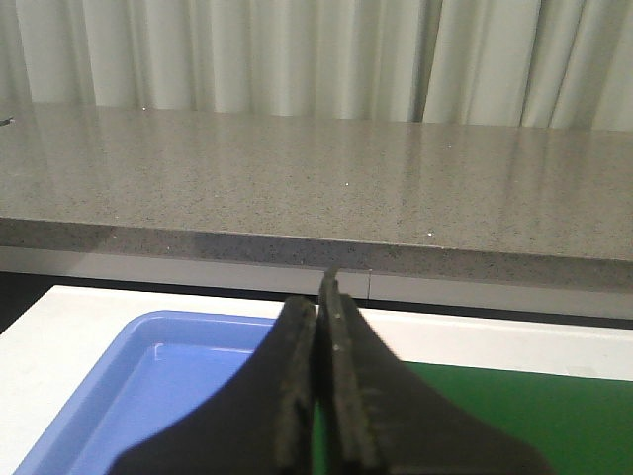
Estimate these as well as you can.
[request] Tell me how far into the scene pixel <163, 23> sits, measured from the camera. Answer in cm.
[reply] 110.2 centimeters.
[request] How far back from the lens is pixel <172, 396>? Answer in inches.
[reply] 18.8 inches.
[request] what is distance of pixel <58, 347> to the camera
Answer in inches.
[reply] 21.3 inches.
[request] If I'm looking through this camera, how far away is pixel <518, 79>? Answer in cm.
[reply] 106.8 centimeters.
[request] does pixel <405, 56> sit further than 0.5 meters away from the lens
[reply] Yes.
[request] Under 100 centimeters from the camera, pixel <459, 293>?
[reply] Yes.
